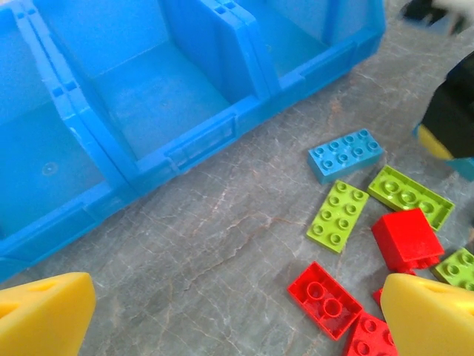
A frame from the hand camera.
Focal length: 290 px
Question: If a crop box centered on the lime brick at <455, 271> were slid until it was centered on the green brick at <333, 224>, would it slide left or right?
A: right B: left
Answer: B

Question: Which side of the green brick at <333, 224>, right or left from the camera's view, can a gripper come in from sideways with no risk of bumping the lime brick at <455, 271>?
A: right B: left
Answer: B

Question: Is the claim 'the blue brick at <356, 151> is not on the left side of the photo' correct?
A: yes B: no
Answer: A

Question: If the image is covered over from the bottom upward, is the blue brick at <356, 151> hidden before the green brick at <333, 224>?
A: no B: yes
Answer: A

